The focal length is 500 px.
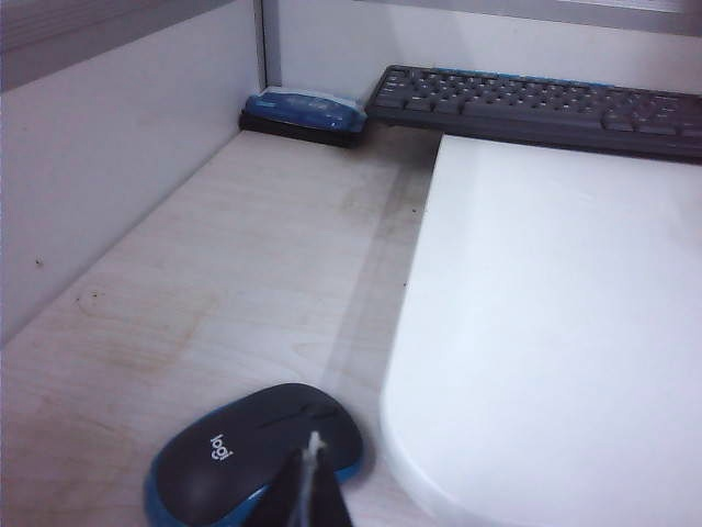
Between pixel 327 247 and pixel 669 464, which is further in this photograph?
pixel 327 247

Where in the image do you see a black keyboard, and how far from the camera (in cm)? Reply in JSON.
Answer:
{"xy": [538, 104], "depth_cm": 43.4}

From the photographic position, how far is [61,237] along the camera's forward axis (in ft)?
1.044

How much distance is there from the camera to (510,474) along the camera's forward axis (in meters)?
0.179

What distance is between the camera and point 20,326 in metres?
0.296

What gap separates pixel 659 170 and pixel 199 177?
1.262 feet

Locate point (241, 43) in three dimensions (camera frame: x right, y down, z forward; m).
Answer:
(-0.119, -0.221, 0.501)

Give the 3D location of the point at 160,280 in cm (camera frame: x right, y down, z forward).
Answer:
(-13.3, 1.0, 33.3)

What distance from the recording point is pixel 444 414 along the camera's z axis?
198mm

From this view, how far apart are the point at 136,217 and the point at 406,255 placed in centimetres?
21.0

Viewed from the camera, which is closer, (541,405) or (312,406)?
(541,405)

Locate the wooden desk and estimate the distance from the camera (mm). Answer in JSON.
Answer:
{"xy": [221, 286], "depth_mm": 332}

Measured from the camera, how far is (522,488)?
176 millimetres

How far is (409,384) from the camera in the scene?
0.209 meters

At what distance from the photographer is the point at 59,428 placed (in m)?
0.241

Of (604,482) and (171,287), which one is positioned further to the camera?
(171,287)

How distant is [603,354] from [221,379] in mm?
192

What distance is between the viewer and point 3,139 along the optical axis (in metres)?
0.268

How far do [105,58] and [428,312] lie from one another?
270 millimetres
